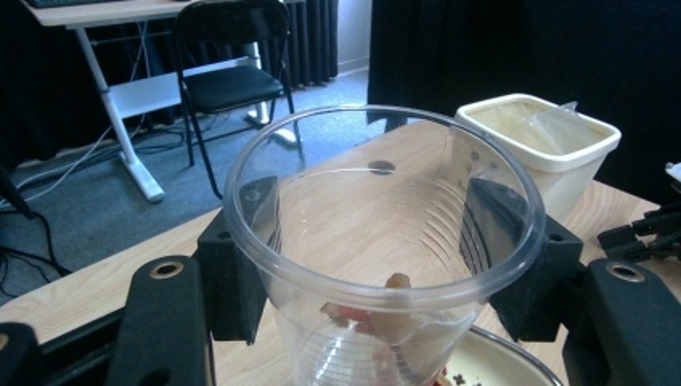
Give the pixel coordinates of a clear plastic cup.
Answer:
(378, 242)

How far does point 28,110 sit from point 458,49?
2.00 metres

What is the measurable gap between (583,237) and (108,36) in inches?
77.53

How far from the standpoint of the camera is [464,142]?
12.6 cm

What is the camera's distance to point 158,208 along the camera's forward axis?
1508mm

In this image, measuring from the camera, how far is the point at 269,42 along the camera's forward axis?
7.316 feet

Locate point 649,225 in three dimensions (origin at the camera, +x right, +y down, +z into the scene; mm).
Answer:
(393, 41, 440)

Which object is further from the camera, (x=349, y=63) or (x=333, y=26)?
(x=349, y=63)

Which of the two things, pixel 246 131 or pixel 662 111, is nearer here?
pixel 662 111

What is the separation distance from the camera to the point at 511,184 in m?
0.10

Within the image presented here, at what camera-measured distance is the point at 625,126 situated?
1177mm

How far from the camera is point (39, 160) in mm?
1749

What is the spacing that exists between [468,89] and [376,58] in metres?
0.44

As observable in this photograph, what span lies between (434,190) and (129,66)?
6.639 ft

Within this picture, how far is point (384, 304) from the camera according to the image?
0.06 metres

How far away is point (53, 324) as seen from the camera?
375 millimetres

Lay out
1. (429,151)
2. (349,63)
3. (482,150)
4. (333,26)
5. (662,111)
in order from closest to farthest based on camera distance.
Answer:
(482,150) < (429,151) < (662,111) < (333,26) < (349,63)

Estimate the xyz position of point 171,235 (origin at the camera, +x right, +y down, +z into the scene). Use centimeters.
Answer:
(-23.8, 5.9, 48.7)
